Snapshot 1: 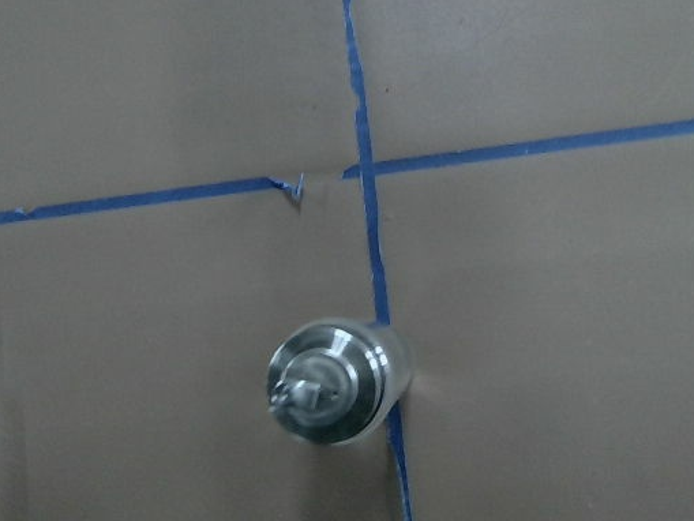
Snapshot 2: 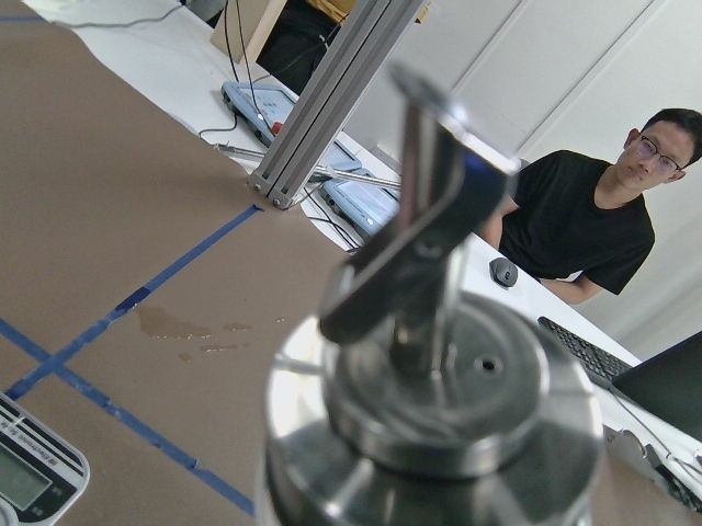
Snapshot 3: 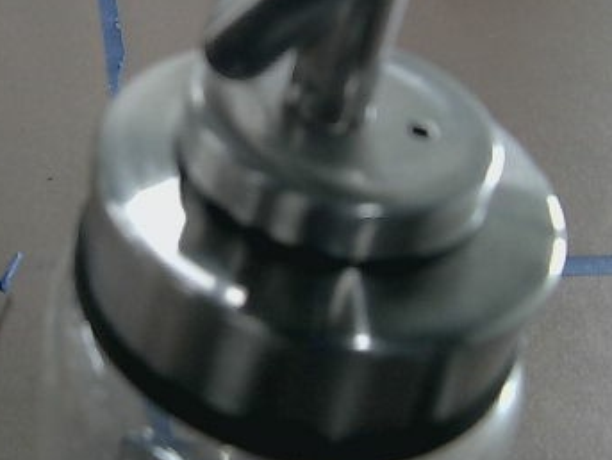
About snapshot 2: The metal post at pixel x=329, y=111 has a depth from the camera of 61.5 cm.
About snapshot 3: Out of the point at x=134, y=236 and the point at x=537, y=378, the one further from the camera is the point at x=537, y=378.
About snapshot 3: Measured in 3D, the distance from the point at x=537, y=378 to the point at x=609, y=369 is 3.0 cm.
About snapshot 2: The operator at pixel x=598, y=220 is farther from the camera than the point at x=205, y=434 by 123.1 cm.
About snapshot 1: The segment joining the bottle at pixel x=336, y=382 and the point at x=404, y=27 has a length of 29.4 cm.
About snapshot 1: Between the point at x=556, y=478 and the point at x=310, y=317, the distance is 19.8 cm.
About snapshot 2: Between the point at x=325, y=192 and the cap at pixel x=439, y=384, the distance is 90.4 cm.
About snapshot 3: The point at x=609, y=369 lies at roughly 31.8 cm from the camera.
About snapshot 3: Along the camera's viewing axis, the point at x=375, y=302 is 9.4 cm out.
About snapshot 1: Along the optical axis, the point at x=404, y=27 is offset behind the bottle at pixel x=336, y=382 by 18.3 cm.
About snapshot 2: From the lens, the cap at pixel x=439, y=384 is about 12.5 cm away.
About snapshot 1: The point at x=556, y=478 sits 42.1 cm from the camera.
